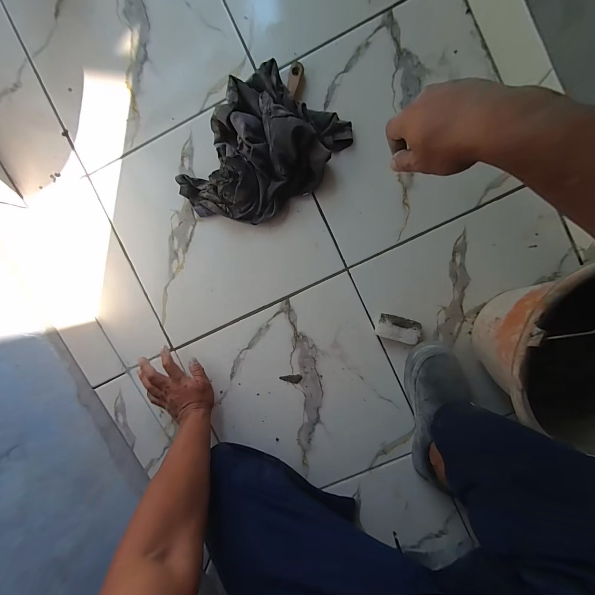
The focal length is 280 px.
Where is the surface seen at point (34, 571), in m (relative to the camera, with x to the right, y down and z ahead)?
(-0.313, 0.326, 0.337)

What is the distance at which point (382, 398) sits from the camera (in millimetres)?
582

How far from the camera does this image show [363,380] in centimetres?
58.3

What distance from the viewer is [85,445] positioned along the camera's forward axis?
464 mm

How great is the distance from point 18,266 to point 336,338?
60.1 cm

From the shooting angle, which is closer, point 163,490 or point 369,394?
point 163,490

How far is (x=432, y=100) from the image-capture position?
0.264 metres

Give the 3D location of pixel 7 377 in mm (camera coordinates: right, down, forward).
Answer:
(-430, 119, 420)

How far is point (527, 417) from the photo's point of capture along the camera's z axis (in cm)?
37.7

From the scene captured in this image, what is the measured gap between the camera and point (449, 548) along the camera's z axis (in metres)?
0.581

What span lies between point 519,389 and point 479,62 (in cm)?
58.0

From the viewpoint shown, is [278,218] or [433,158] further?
[278,218]

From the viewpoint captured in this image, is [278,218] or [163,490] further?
[278,218]

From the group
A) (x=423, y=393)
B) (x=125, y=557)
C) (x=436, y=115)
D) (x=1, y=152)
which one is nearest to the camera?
(x=436, y=115)

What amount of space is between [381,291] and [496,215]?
260 millimetres

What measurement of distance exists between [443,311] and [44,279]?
0.779 m

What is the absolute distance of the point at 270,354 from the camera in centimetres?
59.3

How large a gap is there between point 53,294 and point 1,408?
23.3 centimetres

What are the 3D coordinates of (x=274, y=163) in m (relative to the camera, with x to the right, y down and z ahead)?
(-0.040, -0.241, 0.508)

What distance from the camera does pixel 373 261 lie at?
565 mm

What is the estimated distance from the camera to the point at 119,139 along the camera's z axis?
22.34 inches

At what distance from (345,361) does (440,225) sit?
326 millimetres

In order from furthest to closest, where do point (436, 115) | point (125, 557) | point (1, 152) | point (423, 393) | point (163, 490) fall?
point (1, 152) → point (423, 393) → point (163, 490) → point (125, 557) → point (436, 115)
